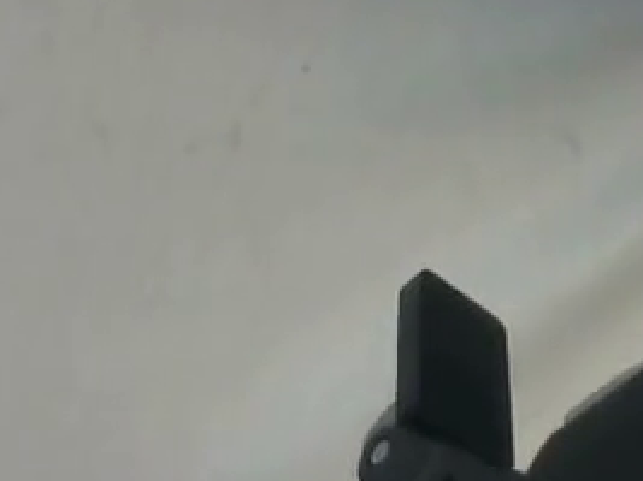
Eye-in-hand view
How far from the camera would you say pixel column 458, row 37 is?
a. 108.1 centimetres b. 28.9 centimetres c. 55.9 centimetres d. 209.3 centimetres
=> c
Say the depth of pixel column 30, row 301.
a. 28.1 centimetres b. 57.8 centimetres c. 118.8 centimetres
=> b
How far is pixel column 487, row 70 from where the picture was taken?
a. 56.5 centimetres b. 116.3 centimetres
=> a
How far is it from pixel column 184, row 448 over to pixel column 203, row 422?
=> 1.4 centimetres
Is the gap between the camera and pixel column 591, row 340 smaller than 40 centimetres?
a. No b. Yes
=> a
